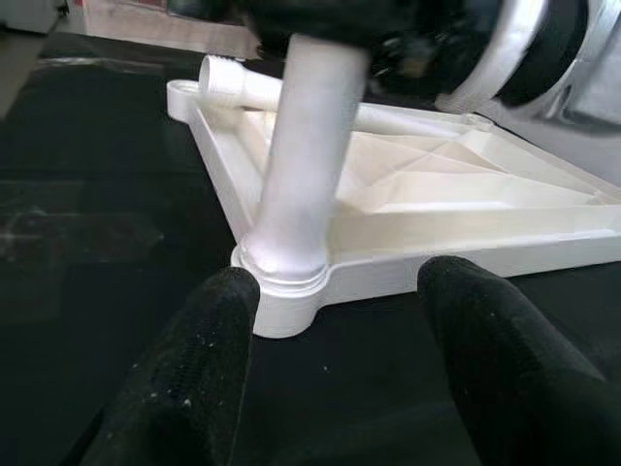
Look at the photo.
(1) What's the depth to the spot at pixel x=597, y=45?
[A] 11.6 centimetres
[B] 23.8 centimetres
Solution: A
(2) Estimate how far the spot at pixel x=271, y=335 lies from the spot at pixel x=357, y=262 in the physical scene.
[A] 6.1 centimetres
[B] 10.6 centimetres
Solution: A
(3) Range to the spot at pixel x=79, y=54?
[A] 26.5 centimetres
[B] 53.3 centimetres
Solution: B
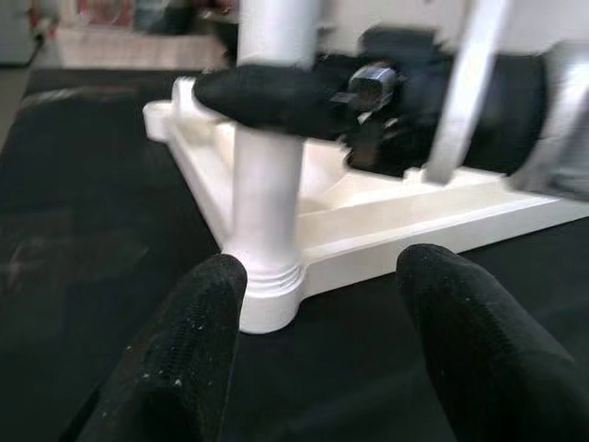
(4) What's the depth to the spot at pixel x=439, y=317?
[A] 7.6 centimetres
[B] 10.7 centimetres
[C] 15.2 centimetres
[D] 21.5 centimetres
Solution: A
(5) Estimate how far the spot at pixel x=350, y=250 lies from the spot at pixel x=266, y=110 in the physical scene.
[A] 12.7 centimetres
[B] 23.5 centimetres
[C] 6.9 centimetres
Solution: A
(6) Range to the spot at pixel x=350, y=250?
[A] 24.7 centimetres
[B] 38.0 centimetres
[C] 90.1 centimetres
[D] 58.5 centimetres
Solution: A
